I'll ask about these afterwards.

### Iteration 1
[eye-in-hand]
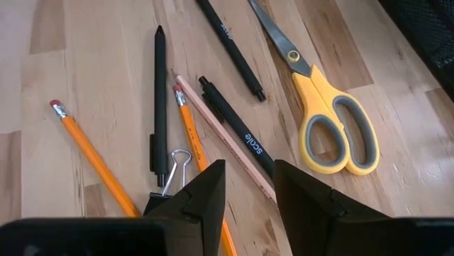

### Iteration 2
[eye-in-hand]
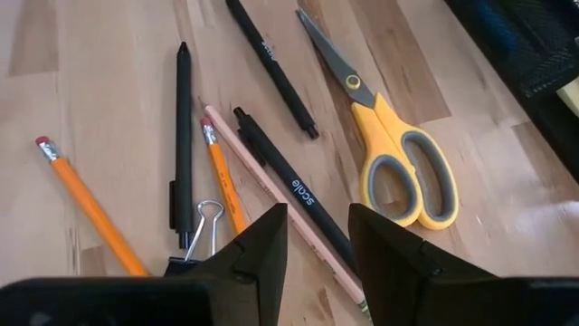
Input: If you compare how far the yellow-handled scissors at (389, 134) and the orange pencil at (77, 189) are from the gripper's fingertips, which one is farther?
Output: orange pencil
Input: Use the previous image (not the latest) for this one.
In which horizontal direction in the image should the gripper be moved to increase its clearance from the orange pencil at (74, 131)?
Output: right
